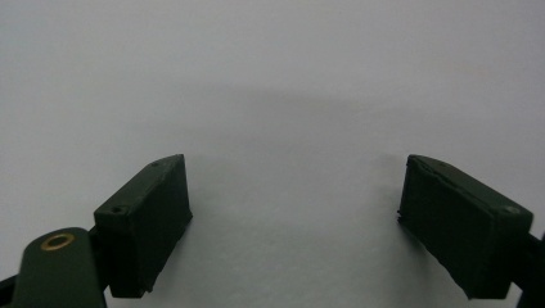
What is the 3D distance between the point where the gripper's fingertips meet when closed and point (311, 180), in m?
0.019

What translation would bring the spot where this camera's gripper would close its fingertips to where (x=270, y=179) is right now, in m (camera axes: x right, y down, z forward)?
(-0.009, 0.005, 0.016)

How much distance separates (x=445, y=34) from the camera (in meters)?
0.164

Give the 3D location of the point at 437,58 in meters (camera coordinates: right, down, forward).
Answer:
(0.093, -0.054, 0.156)

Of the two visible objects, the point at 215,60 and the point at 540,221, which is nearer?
the point at 540,221

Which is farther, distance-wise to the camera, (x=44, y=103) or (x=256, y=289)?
(x=44, y=103)

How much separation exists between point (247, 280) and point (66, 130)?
11.5 centimetres

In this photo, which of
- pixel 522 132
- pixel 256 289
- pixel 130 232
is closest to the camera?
pixel 130 232

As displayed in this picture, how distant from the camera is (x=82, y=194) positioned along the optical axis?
0.410 feet

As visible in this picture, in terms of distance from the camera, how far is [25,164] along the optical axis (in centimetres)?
13.0

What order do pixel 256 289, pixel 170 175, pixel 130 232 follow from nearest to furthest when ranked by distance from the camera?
pixel 130 232 → pixel 170 175 → pixel 256 289

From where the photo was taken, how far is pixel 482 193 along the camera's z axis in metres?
0.071

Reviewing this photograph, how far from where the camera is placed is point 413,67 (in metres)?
0.153

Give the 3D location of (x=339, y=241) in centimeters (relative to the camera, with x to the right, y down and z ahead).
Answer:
(2.8, 3.7, 11.7)

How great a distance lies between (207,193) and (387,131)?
0.091 metres

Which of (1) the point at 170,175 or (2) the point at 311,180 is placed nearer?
(1) the point at 170,175

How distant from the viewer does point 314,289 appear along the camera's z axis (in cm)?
11.0

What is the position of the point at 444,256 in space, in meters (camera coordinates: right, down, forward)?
(0.048, 0.029, 0.078)

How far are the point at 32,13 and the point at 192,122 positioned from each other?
13.6 cm

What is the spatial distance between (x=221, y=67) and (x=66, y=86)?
3.30 inches

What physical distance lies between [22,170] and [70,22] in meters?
0.097

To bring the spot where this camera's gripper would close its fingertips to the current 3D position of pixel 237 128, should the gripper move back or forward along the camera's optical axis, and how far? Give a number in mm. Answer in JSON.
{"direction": "forward", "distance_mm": 26}

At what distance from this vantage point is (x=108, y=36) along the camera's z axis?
165 mm

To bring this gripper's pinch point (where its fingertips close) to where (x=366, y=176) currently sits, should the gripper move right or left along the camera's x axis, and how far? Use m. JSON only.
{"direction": "right", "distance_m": 0.035}

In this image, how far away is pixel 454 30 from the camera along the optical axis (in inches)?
6.53

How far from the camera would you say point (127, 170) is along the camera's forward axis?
0.427 feet

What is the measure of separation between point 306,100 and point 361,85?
0.103ft
